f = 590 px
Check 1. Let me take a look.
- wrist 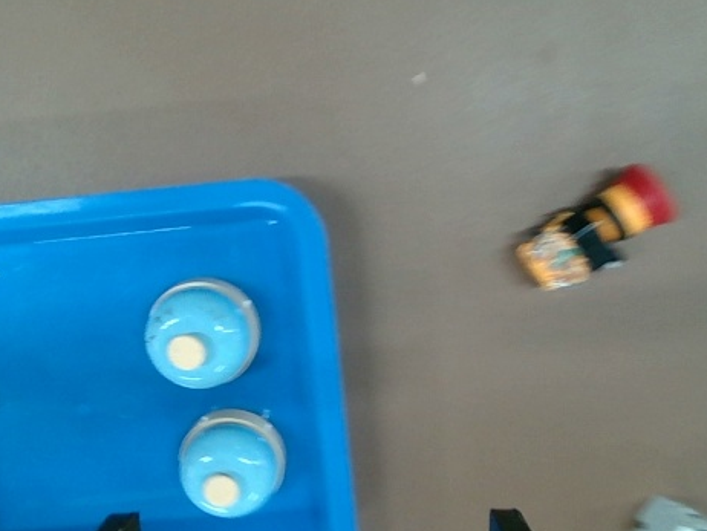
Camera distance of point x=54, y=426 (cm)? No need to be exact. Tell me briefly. About 37 centimeters from the camera.
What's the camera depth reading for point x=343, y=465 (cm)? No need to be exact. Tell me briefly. Estimated at 34 centimeters.
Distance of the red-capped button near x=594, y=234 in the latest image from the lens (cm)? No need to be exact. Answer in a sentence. It's roughly 32 centimeters from the lens.
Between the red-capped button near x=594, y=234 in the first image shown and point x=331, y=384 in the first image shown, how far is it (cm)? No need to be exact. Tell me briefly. About 17 centimeters apart.
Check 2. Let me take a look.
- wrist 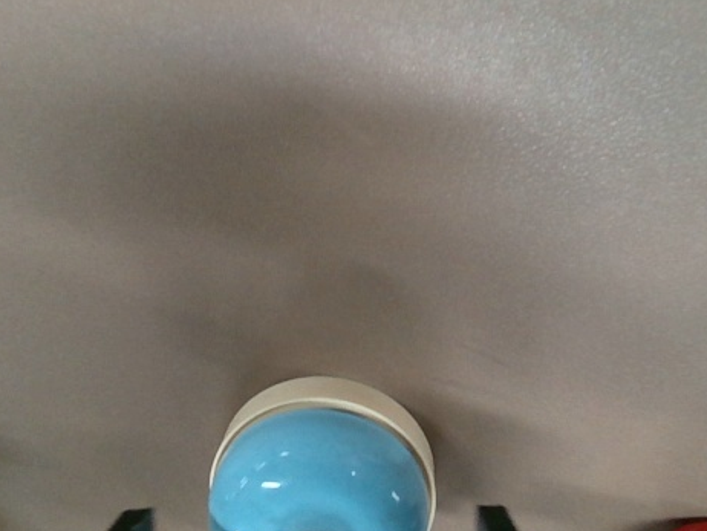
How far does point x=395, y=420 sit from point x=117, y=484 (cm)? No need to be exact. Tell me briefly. Straight line: 9 centimeters.
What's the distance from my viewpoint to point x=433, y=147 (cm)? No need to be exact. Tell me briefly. Looks like 15 centimeters.
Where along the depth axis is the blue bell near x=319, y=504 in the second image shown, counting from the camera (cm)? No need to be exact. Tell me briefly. Approximately 14 centimeters.
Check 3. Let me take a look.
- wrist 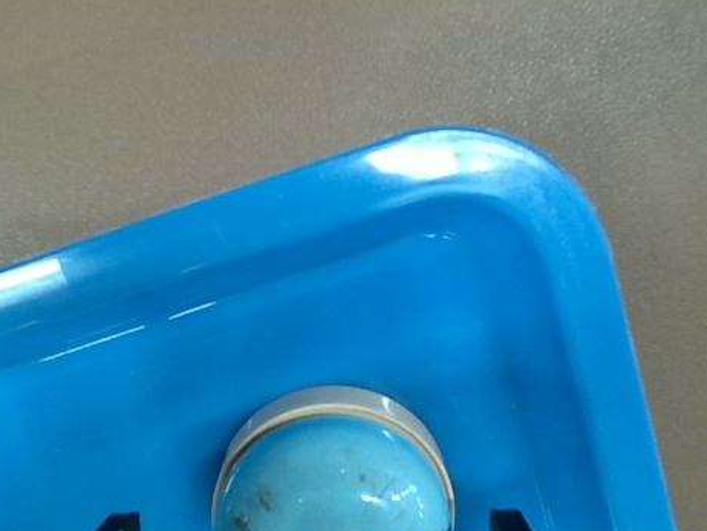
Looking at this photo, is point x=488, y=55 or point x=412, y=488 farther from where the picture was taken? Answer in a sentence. Point x=488, y=55 is more distant.
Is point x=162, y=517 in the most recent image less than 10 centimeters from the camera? No
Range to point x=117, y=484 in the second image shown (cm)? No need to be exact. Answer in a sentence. I'd say 18 centimeters.
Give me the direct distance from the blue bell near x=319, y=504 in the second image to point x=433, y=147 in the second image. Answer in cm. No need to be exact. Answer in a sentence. It's about 9 centimeters.
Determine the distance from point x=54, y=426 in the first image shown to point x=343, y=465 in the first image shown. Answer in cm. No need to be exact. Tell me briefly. Roughly 19 centimeters in a straight line.
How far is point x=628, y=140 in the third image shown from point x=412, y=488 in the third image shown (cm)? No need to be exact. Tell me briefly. Looks like 11 centimeters.
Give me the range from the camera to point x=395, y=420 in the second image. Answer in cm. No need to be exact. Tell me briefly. 16 centimeters, roughly.
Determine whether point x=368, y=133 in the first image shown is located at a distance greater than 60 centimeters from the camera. No
